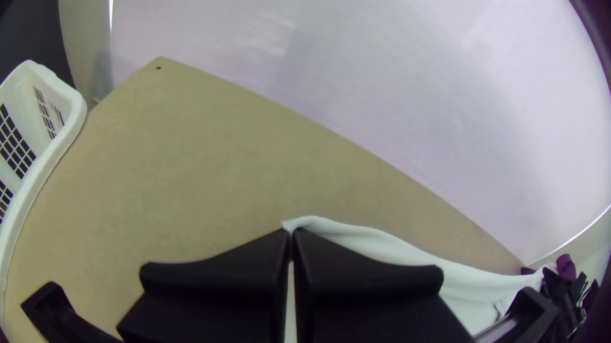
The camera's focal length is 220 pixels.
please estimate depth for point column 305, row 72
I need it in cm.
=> 33.8 centimetres.
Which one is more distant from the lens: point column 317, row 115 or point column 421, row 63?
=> Point column 317, row 115.
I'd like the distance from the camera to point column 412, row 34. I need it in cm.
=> 22.8 centimetres.
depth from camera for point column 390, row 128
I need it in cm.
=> 36.1 centimetres.
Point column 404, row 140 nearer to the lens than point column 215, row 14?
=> No.
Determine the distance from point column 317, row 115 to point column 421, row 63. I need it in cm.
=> 21.0 centimetres.
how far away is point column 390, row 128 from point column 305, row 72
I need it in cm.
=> 18.1 centimetres.
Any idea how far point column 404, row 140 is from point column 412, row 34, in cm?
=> 19.7 centimetres.
